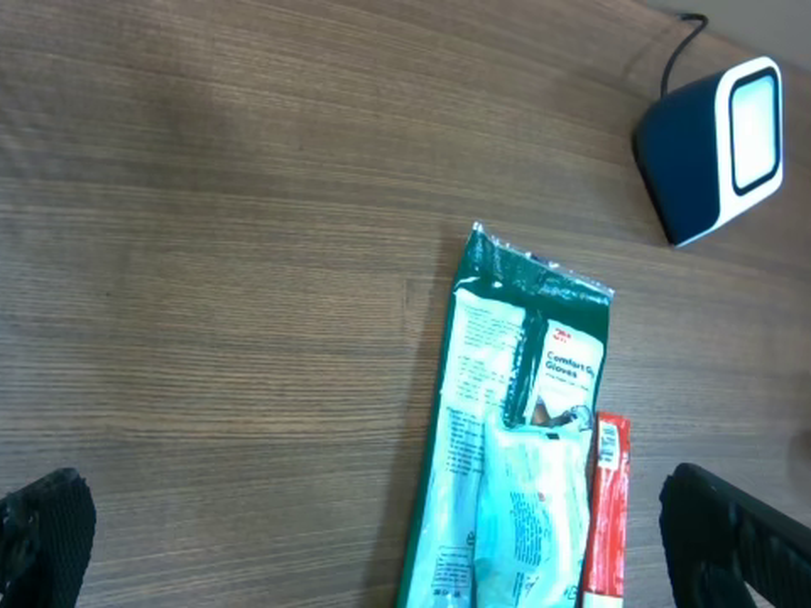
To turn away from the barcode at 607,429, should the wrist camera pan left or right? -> left
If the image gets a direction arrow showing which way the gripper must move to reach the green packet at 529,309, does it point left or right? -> right
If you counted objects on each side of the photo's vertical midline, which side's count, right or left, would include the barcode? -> right
